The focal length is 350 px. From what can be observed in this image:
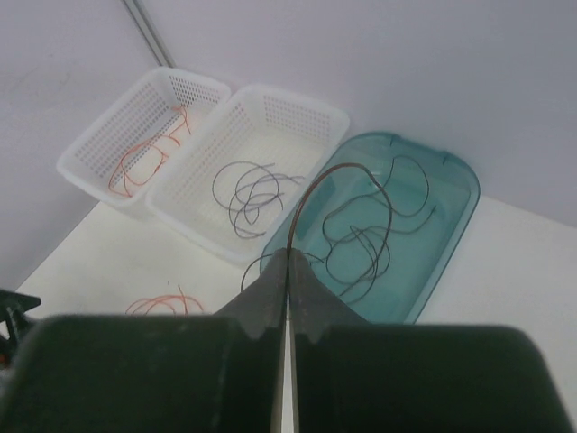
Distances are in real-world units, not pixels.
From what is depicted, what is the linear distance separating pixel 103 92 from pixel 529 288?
0.92 metres

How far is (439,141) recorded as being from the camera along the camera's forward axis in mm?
596

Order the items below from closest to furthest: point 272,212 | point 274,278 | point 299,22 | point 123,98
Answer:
point 274,278, point 299,22, point 272,212, point 123,98

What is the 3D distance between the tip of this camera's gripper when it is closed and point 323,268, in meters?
0.48

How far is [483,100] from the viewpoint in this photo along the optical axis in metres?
0.49

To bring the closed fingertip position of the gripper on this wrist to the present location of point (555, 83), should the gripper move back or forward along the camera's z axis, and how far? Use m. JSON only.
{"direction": "forward", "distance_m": 0.272}

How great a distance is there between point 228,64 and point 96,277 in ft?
1.71

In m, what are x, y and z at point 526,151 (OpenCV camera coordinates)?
(0.353, -0.104, 0.518)

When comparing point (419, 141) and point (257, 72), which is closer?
point (419, 141)

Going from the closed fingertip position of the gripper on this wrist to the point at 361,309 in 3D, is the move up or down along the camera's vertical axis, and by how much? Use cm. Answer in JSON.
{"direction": "down", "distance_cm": 12.7}

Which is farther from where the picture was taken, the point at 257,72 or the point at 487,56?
the point at 257,72

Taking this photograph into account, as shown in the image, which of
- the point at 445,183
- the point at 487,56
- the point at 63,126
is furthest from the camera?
the point at 63,126

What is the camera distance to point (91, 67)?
2.438 feet

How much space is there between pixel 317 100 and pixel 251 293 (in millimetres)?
644

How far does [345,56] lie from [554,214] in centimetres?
43.5

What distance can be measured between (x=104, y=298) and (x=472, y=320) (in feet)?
2.15

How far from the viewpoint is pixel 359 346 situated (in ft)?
0.11

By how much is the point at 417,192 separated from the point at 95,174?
0.72m

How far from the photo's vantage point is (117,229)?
0.76 metres

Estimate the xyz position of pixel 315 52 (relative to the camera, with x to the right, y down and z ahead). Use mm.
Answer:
(44, -284, 591)

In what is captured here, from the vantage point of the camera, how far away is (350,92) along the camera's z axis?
0.62 m

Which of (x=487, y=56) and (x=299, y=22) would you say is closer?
(x=487, y=56)

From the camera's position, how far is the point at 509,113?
19.07 inches

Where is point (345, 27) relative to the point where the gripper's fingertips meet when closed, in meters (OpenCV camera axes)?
(0.085, -0.305, 0.370)

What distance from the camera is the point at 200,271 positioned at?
667 millimetres

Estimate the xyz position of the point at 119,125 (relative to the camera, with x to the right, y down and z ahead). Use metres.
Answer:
(-0.405, -0.227, 0.831)

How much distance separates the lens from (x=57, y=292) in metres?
0.70
